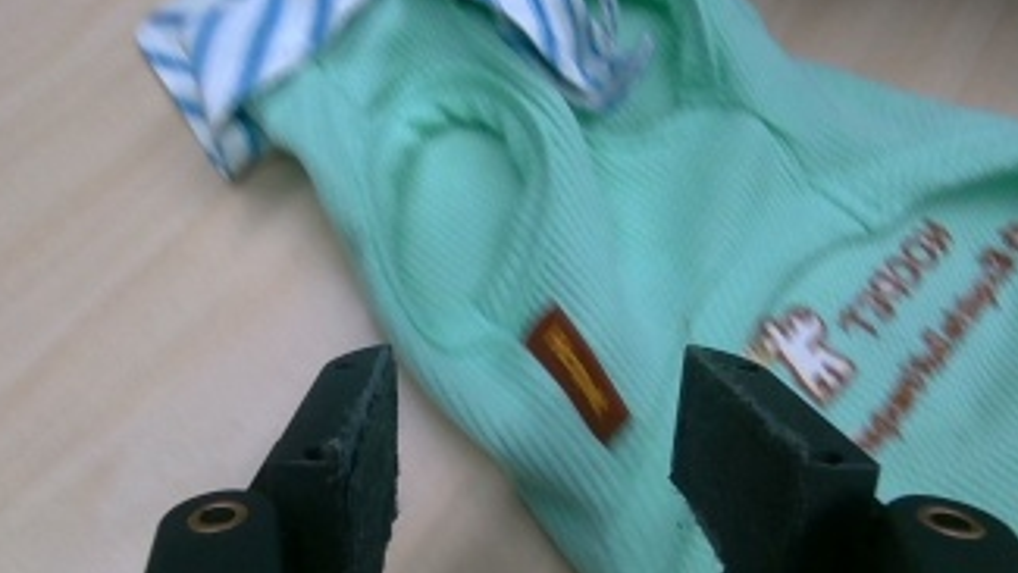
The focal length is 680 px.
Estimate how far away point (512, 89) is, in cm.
18.3
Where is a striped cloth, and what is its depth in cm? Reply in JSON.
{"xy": [236, 32], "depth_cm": 17.3}
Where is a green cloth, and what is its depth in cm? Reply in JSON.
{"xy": [803, 220], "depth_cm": 18.4}
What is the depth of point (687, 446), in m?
0.100
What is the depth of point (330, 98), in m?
0.178
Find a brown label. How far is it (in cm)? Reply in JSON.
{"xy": [555, 342], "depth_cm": 15.9}
